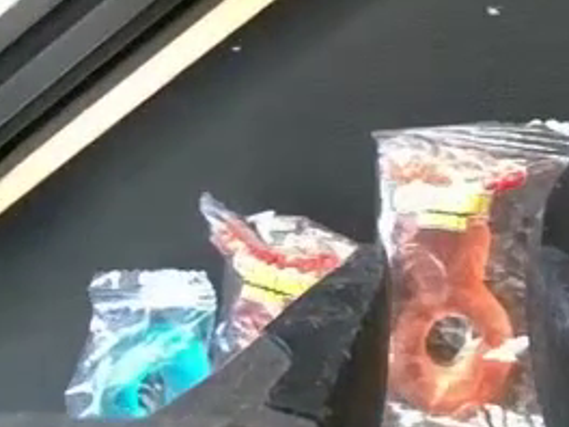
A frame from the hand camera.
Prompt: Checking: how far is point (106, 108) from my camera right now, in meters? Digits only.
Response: 0.167

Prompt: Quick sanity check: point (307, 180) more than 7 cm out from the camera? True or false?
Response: true

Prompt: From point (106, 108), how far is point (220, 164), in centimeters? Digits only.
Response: 3.0

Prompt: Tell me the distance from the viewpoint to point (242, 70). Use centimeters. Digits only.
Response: 15.9

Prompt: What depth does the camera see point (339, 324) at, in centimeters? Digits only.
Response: 7.7

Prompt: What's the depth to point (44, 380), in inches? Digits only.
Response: 7.1

